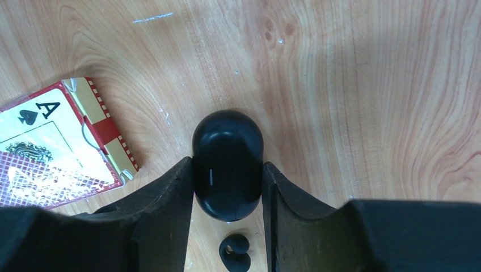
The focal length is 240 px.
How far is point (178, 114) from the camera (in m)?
0.15
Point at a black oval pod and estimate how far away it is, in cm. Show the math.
Location: (227, 141)
Edges: (227, 110), (227, 221)
Apparent size = 221 − 110 = 111 px
Physical size ≈ 6.4 cm
Distance = focal length × physical size ÷ apparent size = 240 × 6.4 ÷ 111 = 13.8 cm
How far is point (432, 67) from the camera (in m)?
0.12
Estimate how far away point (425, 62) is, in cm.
12.5
